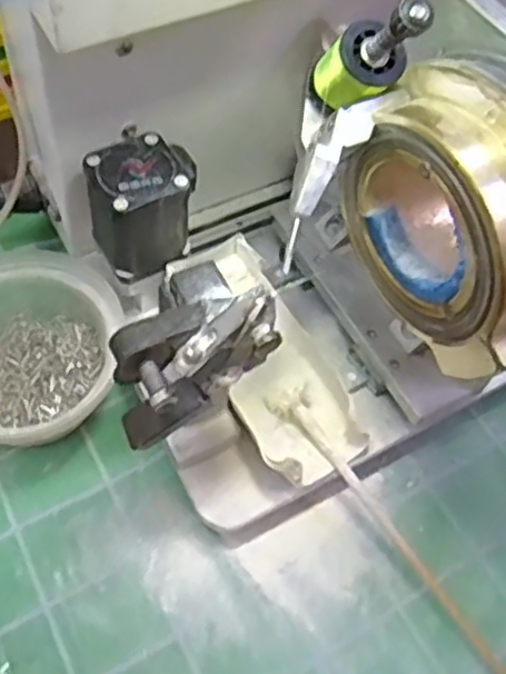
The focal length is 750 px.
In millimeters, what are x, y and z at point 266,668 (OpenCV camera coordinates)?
(5, 142, 349)

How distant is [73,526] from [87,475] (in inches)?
0.99

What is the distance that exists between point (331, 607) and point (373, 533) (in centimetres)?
4.0

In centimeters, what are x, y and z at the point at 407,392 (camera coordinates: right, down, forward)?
(7.5, 2.6, 37.8)

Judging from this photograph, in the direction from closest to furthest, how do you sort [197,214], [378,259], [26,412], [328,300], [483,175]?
[483,175]
[378,259]
[26,412]
[328,300]
[197,214]

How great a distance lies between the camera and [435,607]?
370 millimetres

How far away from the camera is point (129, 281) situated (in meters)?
0.380

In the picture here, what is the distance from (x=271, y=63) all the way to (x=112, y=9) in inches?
5.59

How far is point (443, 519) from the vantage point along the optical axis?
39.1 cm

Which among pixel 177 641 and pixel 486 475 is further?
pixel 486 475

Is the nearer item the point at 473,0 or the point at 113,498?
the point at 473,0

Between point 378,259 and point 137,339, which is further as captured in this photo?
point 378,259

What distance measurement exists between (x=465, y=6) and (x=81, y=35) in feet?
0.476

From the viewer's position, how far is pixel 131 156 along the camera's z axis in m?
0.349

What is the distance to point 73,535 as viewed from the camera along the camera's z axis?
1.213ft

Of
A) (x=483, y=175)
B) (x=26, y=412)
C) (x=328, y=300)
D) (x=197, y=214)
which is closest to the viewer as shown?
(x=483, y=175)

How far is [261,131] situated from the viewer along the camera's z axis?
420mm

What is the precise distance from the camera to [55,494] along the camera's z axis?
1.239 feet

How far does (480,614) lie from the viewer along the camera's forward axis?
0.368 meters

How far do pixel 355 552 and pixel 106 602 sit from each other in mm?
118

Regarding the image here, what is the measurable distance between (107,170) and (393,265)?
0.138 meters

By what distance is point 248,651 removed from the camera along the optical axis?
0.352 metres

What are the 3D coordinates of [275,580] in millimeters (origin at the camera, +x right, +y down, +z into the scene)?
(10, 111, 367)
